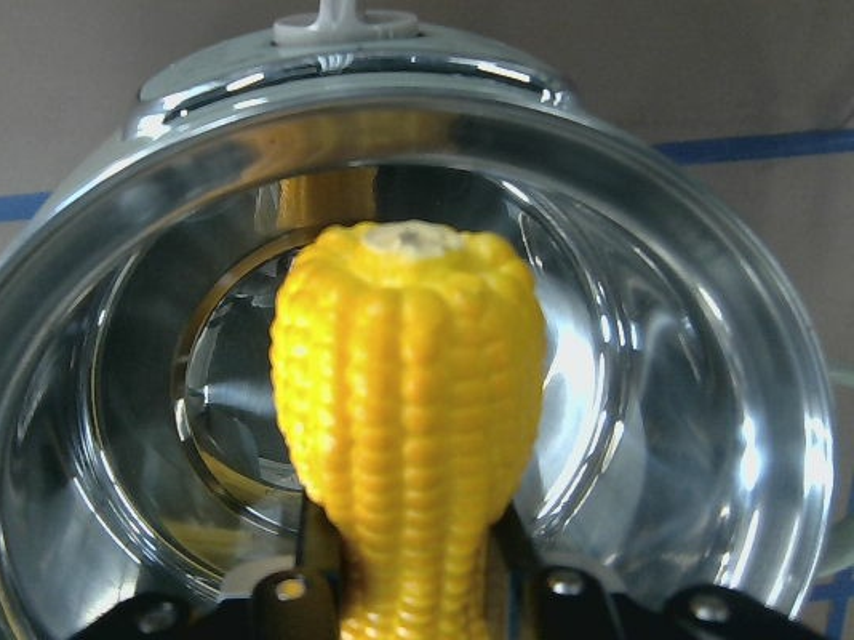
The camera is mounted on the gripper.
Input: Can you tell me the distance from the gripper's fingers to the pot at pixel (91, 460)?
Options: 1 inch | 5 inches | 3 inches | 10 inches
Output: 5 inches
